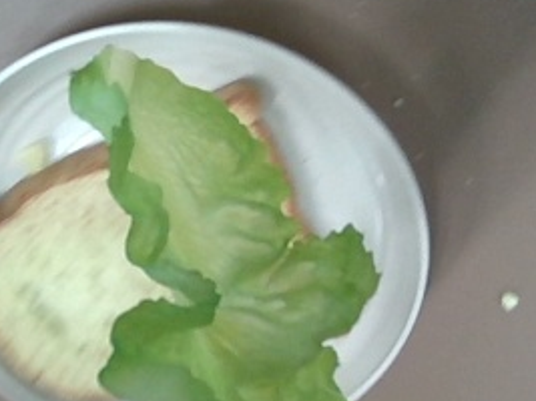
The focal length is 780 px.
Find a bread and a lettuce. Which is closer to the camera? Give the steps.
Bread: at (51, 277), depth ≈ 31.8 cm
Lettuce: at (227, 357), depth ≈ 16.5 cm
Comparison: 16.5 < 31.8
Answer: lettuce
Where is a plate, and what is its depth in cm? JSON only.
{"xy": [344, 161], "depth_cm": 30.6}
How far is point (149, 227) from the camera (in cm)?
16.5
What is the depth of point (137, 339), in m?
0.147
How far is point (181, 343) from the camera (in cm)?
15.8
